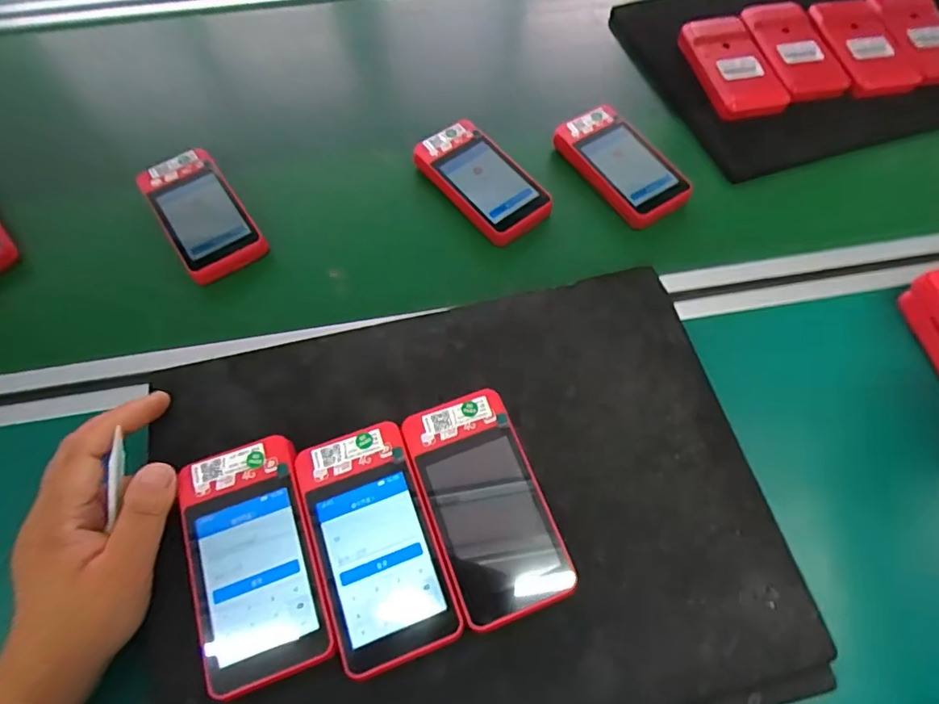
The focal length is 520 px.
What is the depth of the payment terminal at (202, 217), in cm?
43.7
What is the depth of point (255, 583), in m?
0.271
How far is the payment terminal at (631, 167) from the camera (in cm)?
45.4
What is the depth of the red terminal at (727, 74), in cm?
50.1
